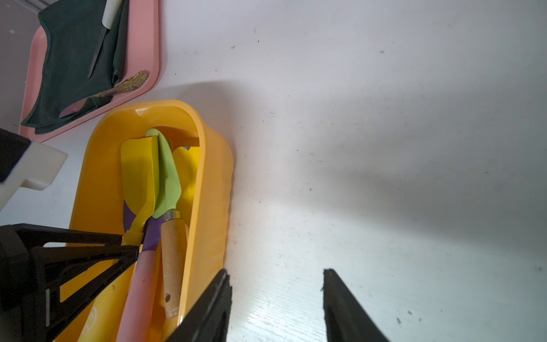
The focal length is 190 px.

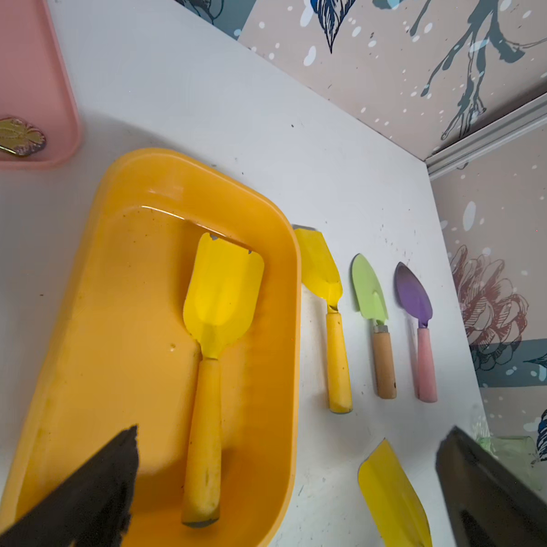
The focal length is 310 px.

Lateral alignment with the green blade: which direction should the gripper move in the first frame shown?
left
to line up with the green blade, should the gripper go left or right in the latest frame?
right
